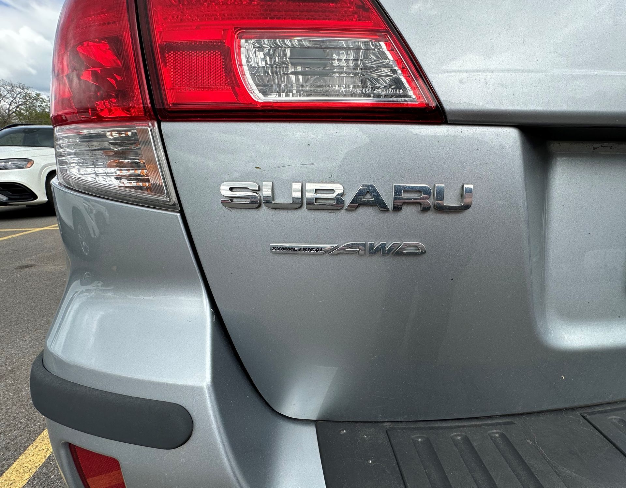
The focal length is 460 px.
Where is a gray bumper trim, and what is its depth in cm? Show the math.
Pixel: (108, 411)
Endpoints: (31, 389), (189, 435)
Apparent size = sqrt((189 - 31)**2 + (435 - 389)**2) = 165 px
True size ~ 14.4 cm
Depth = focal length * true size / apparent size = 460 * 14.4 / 165 = 40.1 cm
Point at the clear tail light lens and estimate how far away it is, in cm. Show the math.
Pixel: (114, 162)
Endpoints: (55, 143), (171, 182)
Apparent size = sqrt((171 - 55)**2 + (182 - 143)**2) = 122 px
True size ~ 11.0 cm
Depth = focal length * true size / apparent size = 460 * 11.0 / 122 = 41.5 cm
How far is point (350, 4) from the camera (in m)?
0.393
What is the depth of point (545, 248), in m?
0.442
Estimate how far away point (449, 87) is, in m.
0.392
